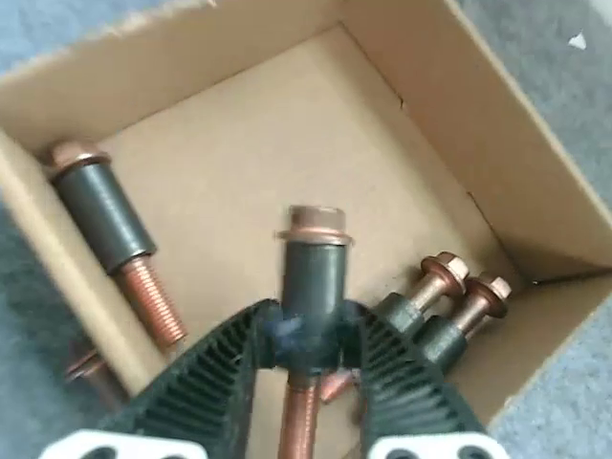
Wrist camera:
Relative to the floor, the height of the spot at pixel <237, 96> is 0.0 centimetres.
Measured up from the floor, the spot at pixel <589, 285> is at 3.8 centimetres.
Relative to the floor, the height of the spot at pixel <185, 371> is 7.2 centimetres.
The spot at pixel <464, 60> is 4.6 centimetres above the floor.
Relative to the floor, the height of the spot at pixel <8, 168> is 5.4 centimetres.
